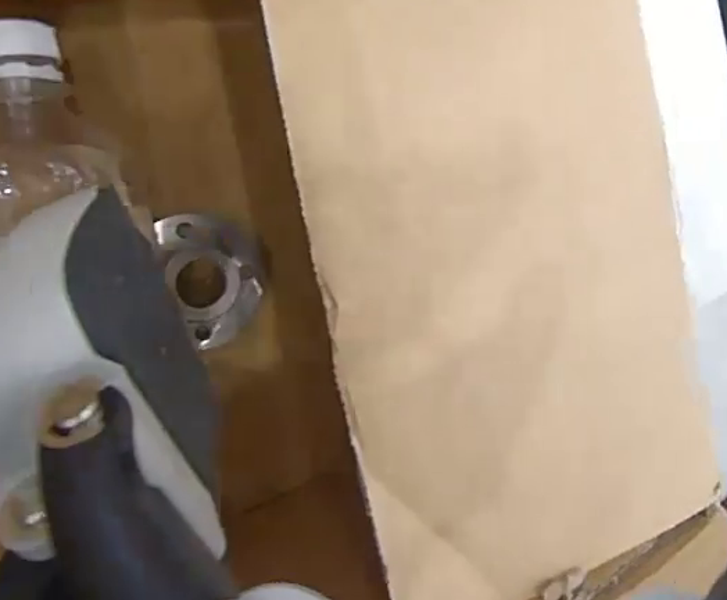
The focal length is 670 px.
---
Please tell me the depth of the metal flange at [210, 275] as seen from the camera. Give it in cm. The depth is 29 cm.
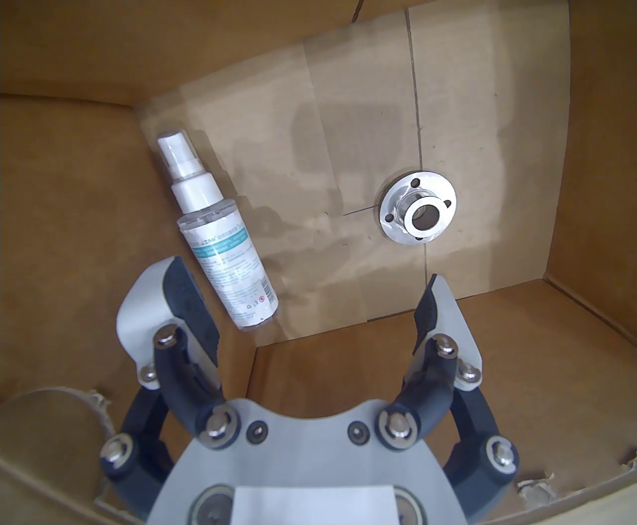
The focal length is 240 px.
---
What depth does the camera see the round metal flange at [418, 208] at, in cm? It's about 16 cm away.
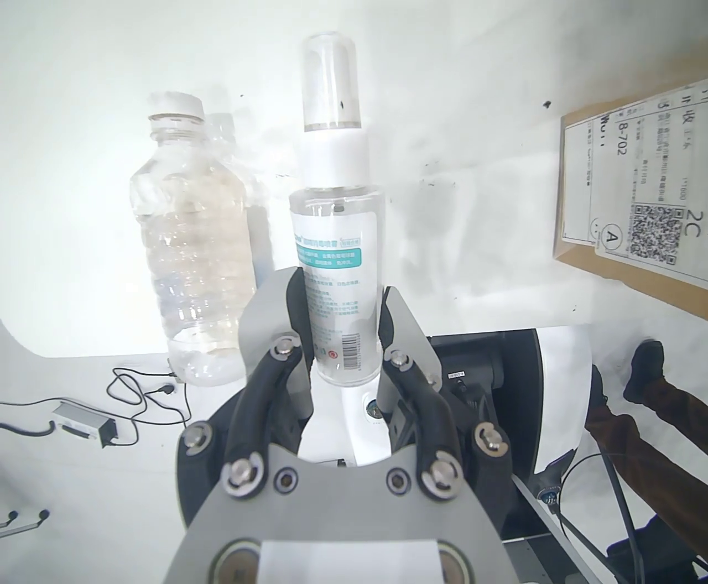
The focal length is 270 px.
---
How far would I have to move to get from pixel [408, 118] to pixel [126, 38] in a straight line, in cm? About 20 cm.
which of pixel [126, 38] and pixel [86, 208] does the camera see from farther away The farther one is pixel [86, 208].
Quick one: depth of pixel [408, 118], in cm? 17 cm.
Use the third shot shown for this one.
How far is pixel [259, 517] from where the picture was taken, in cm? That's 5 cm.
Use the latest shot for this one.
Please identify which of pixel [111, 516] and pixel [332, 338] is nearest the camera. I'd say pixel [332, 338].
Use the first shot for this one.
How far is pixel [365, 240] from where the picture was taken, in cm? About 18 cm from the camera.
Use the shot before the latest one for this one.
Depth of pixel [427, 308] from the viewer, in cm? 11 cm or so.
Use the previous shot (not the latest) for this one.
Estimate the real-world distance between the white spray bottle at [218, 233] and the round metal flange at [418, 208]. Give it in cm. They're about 13 cm apart.
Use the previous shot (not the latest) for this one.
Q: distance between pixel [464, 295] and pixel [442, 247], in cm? My estimate is 6 cm.
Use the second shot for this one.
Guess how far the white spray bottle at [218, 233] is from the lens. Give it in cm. Depth: 15 cm.
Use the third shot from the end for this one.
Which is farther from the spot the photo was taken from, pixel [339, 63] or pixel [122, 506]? I'd go with pixel [339, 63].
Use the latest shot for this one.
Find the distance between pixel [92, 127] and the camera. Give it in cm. Its depth is about 18 cm.
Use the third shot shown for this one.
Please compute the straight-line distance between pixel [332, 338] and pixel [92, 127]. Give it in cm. I get 24 cm.
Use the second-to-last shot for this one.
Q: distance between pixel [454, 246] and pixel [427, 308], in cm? It's about 12 cm.
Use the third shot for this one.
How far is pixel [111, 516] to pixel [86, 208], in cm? My estimate is 207 cm.
